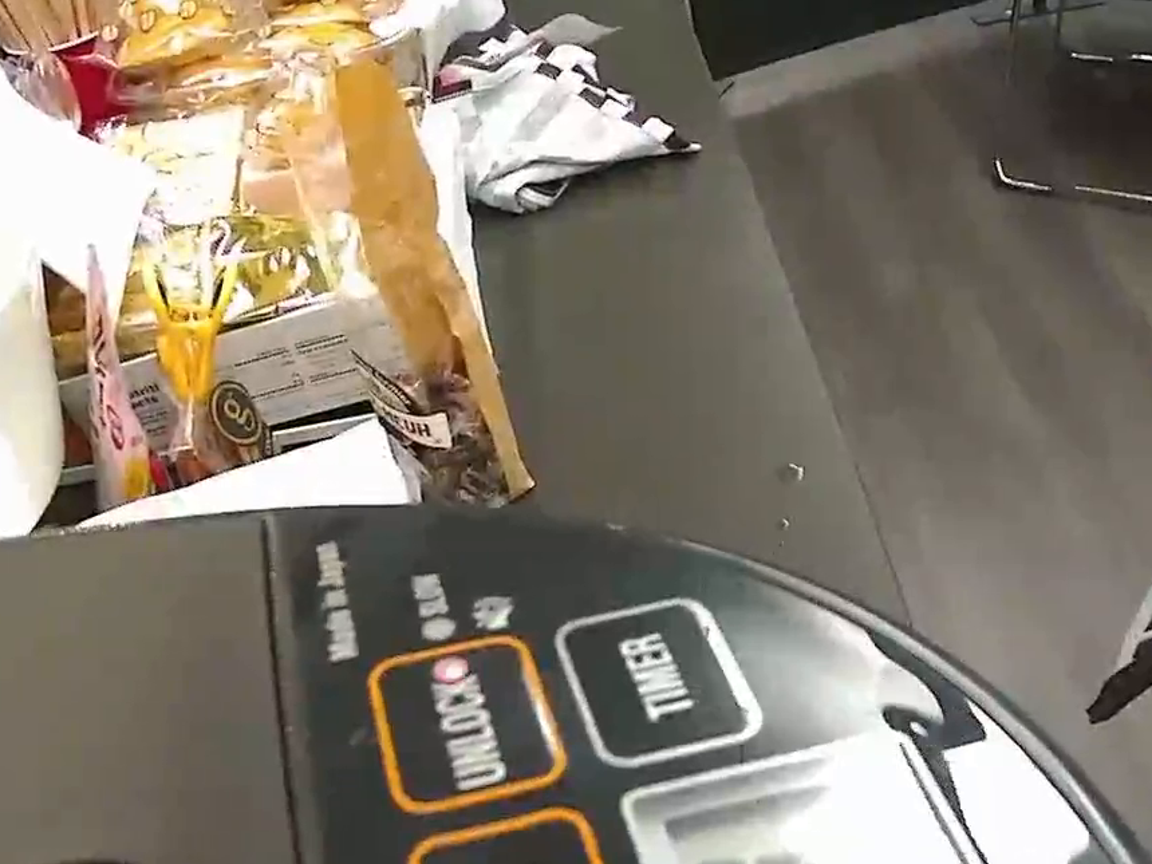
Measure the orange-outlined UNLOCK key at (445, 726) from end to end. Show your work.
True size ≈ 1.9 cm
Edges: (381, 740), (548, 705)
Size in pixels = √((548 - 381)² + (740 - 705)²) = 171 px
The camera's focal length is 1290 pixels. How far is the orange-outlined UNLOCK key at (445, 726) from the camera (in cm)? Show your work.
Distance from the camera = focal length · true size / size in pixels = 1290 · 1.9 / 171 = 14.3 cm
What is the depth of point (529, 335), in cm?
71.9
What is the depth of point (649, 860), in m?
0.125
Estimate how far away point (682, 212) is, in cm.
79.2
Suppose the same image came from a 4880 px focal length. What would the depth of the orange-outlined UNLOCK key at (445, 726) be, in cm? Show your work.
Distance from the camera = focal length · true size / size in pixels = 4880 · 1.9 / 171 = 54.2 cm
